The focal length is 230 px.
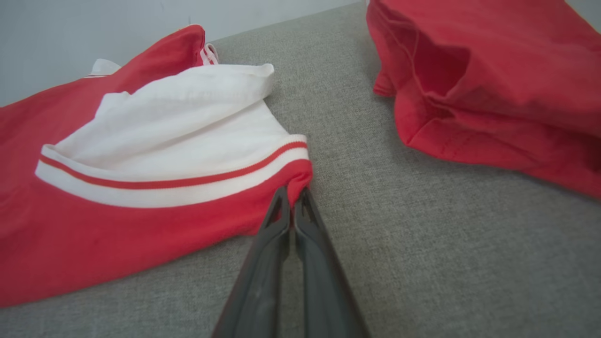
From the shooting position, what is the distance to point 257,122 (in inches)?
5.78

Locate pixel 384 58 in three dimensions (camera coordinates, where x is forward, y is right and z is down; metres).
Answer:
(0.119, 0.044, -0.067)

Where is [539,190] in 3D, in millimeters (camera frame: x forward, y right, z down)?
(99, 107, 1)

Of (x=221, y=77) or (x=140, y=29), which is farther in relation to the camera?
(x=140, y=29)

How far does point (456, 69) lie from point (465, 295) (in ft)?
0.26

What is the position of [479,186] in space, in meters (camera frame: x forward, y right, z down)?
(0.104, 0.082, -0.001)

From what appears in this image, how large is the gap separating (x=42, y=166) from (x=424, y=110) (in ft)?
0.71

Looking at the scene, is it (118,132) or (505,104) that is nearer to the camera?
(505,104)

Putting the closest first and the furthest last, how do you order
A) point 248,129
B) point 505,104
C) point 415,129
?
point 505,104
point 415,129
point 248,129

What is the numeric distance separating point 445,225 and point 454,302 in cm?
3.0

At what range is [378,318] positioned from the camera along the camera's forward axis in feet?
0.28

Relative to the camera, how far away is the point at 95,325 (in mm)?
96

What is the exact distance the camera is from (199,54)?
204mm

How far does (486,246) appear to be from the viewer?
9.1 cm

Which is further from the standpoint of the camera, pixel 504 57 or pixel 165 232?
pixel 165 232

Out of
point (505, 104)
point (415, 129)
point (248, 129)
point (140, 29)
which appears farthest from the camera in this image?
point (140, 29)

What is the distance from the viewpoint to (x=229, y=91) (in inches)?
5.88

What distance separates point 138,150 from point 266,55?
137 mm

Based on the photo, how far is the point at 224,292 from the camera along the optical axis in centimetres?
9.5

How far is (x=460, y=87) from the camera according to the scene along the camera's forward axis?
7.0 centimetres

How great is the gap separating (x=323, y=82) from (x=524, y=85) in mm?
118

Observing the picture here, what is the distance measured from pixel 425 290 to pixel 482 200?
0.160ft

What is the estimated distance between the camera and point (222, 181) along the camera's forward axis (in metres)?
0.12
